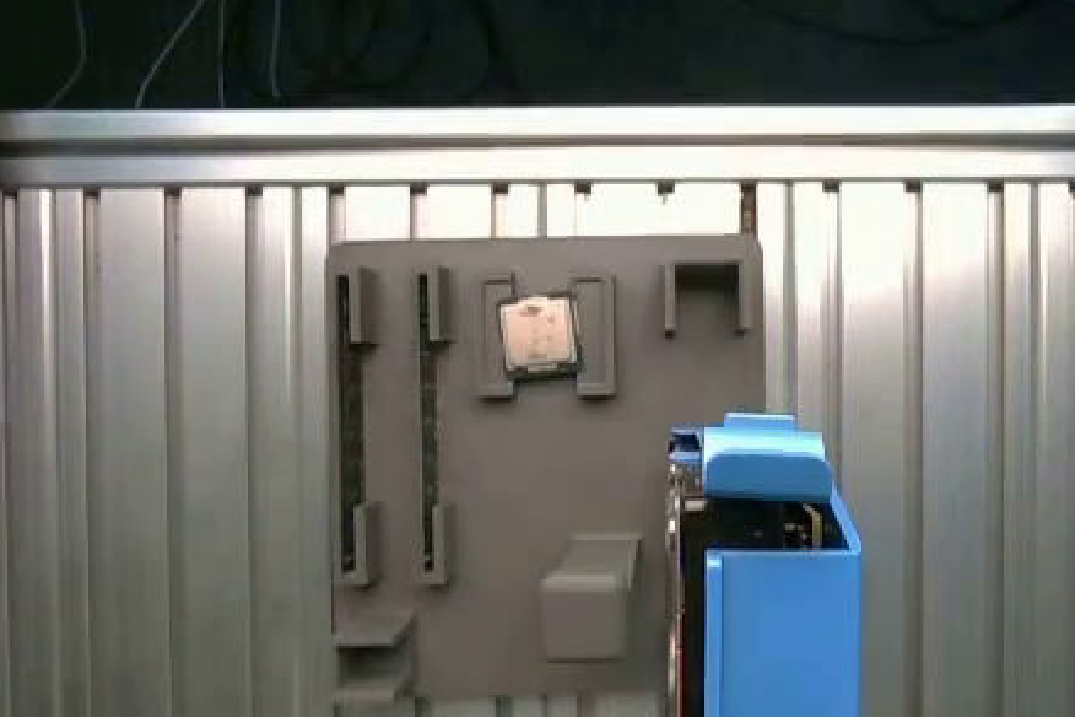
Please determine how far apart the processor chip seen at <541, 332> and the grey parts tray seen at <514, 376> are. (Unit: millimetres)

24

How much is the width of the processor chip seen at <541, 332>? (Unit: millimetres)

34

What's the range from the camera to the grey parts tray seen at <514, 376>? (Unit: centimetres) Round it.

45

